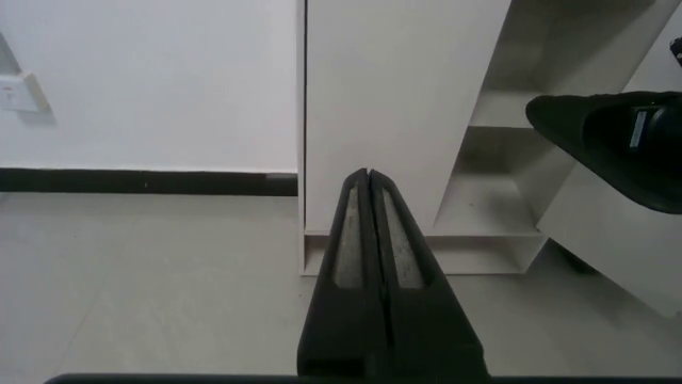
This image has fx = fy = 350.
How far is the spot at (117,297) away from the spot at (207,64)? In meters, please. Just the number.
0.401
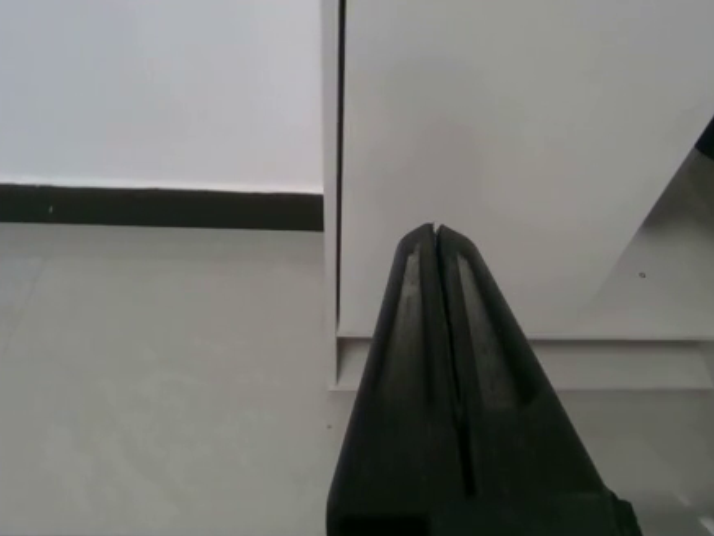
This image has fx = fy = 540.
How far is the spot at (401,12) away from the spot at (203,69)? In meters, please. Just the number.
0.312
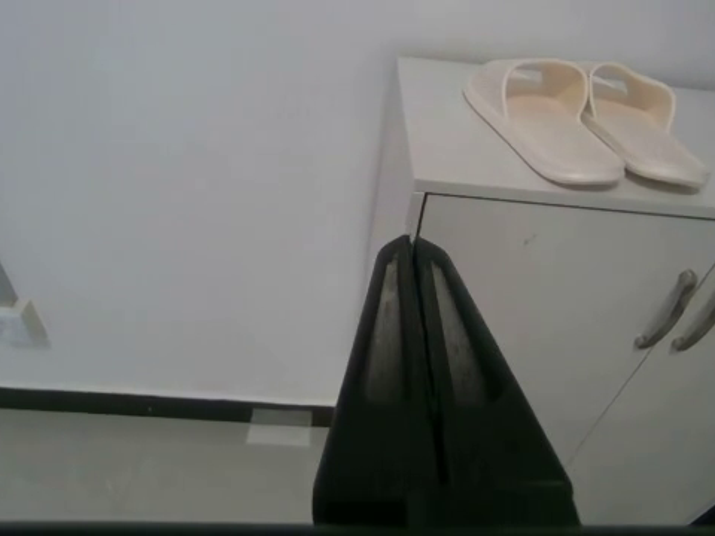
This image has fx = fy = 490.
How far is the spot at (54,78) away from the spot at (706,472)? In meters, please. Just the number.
0.778
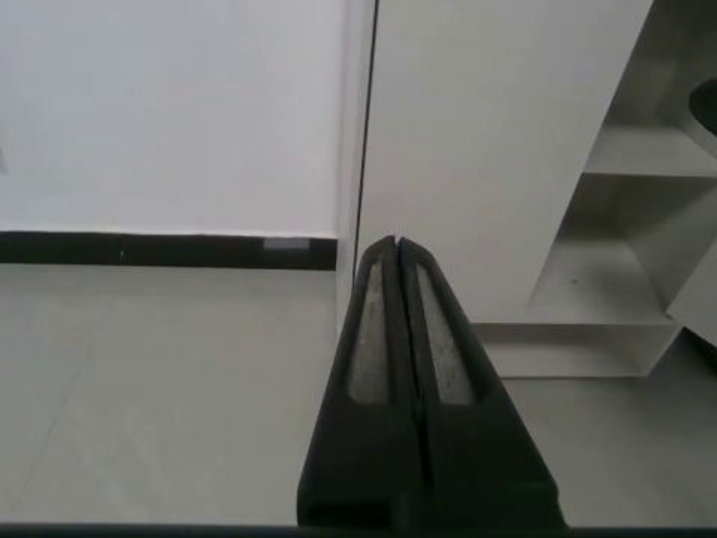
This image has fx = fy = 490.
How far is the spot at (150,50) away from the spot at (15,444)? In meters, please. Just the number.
0.464
